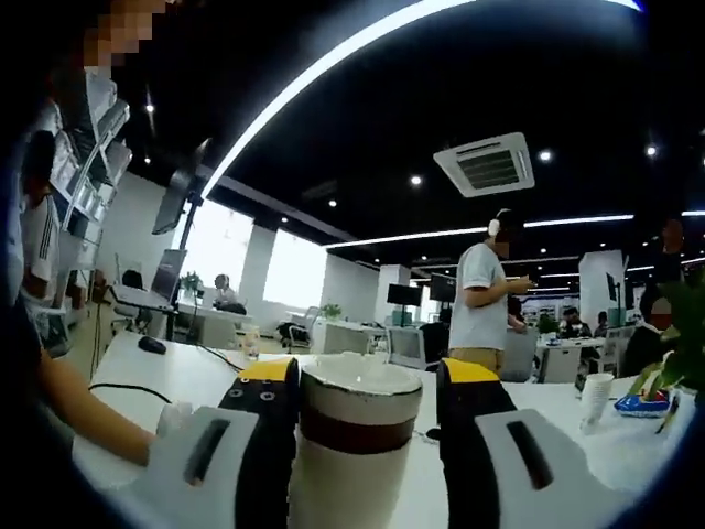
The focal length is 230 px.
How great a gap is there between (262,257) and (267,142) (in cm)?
257.5

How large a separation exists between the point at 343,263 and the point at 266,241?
2078 millimetres

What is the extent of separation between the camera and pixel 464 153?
79.64 inches

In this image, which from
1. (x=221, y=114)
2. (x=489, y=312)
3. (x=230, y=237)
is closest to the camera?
(x=489, y=312)

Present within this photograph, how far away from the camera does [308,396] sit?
85 millimetres

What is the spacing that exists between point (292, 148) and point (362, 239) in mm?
2829

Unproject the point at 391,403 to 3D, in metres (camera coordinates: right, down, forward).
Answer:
(0.011, 0.058, 0.079)

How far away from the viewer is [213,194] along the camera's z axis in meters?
3.77

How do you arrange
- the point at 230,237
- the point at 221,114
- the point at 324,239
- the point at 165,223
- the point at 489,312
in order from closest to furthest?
1. the point at 165,223
2. the point at 489,312
3. the point at 221,114
4. the point at 230,237
5. the point at 324,239

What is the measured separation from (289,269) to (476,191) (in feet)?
13.21

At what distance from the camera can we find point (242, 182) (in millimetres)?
3622

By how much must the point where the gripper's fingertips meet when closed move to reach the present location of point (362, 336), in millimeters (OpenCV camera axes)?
(-33, 1230, 3491)

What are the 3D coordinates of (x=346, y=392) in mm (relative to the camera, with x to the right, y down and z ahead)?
(-7, 53, 79)

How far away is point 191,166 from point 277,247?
14.105 ft

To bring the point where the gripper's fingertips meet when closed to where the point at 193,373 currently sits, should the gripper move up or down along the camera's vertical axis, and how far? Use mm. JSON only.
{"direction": "down", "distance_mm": 250}

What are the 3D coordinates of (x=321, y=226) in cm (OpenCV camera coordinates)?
(-91.0, -65.2, 482.3)

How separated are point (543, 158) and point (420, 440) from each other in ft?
10.01

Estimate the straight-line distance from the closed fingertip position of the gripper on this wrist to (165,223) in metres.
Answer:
0.99

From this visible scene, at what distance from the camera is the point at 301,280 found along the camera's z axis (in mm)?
5123

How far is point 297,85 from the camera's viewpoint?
1571mm

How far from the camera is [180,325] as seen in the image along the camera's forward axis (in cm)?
221.6

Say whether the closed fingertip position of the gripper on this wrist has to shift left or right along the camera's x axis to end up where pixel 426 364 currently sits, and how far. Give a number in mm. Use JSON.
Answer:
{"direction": "right", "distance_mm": 579}

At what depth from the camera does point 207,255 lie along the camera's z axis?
367.8cm

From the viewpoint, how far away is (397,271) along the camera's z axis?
19.254 feet

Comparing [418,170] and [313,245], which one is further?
[313,245]

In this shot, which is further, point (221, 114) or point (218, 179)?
point (218, 179)

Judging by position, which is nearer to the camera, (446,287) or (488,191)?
(488,191)
